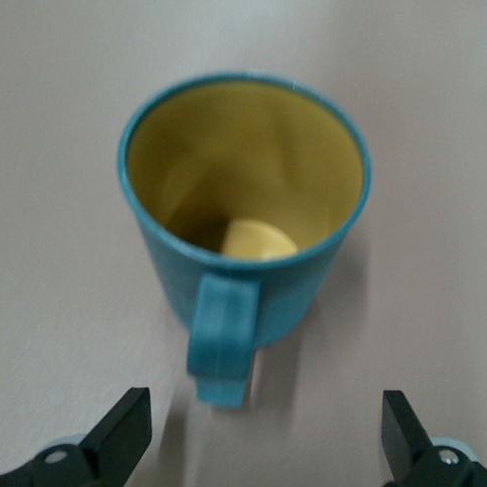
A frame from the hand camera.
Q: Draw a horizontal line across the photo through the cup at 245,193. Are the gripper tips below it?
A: Yes.
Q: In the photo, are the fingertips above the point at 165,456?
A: Yes.
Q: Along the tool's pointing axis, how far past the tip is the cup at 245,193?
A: 0.048 metres.
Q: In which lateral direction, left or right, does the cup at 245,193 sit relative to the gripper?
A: Left, as far as I can tell.
